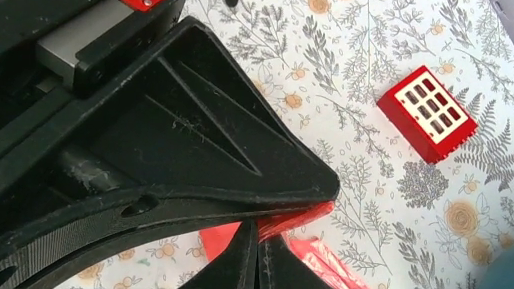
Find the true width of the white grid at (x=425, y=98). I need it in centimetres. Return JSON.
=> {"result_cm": 7.2}
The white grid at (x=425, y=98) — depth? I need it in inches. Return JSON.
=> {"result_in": 17.7}
